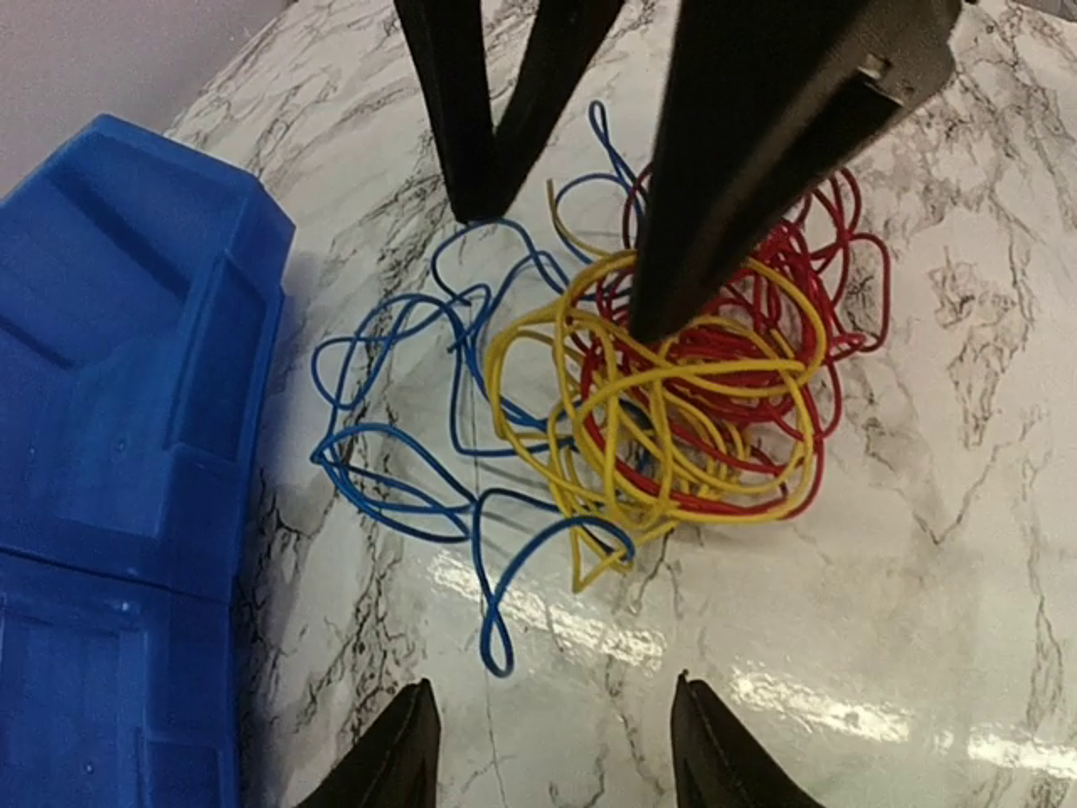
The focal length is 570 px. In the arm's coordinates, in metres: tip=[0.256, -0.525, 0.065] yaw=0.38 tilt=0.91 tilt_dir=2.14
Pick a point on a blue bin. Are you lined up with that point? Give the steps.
Blue bin: pixel (143, 248)
Spot straight below the gripper: (599, 699)
Error right in the picture ~ -0.175 m
Error up in the picture ~ 0.157 m
Picture right, in the arm's axes = (cos(yaw), sin(yaw)) = (cos(0.38), sin(0.38)) = (0.929, 0.371)
Picture up, in the arm's axes = (-sin(yaw), cos(yaw)) = (-0.371, 0.929)
Move = error right * picture right + error up * picture up = -0.175 * (0.929, 0.371) + 0.157 * (-0.371, 0.929) = (-0.221, 0.081) m
Target = tip + move = (0.256, -0.525) + (-0.221, 0.081) = (0.035, -0.444) m
Distance to move = sqrt((-0.221)**2 + 0.081**2) = 0.235 m
Lined up (within 0.02 m)? 0.235 >= 0.02, so no
